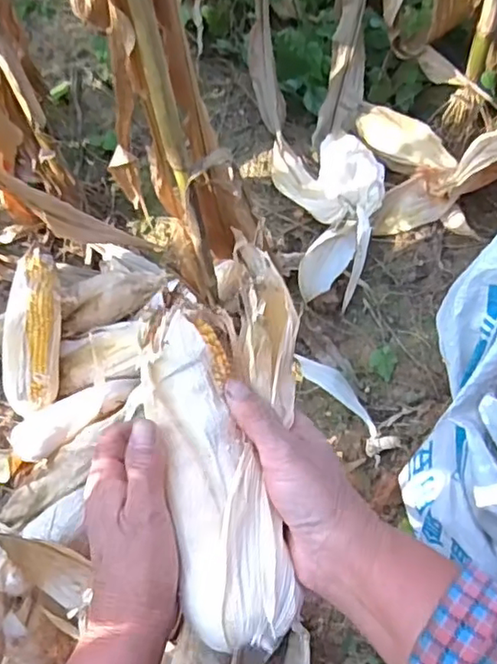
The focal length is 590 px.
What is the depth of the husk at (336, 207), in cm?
88.3
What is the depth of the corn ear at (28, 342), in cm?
77.5
